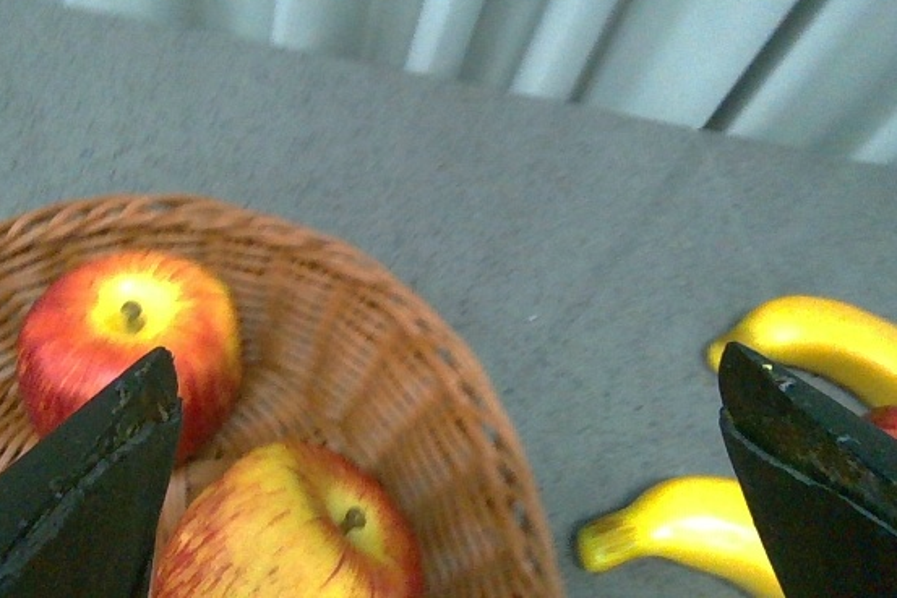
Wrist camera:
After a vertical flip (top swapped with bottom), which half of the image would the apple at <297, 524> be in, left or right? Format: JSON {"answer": "left"}
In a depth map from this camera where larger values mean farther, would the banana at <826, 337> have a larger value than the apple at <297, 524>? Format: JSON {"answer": "yes"}
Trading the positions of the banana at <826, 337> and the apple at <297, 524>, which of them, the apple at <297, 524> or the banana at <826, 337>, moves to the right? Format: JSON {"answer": "the apple"}
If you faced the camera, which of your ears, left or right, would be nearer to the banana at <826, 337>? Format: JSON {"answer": "left"}
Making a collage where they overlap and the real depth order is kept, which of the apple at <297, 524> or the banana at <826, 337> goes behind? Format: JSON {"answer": "the banana"}
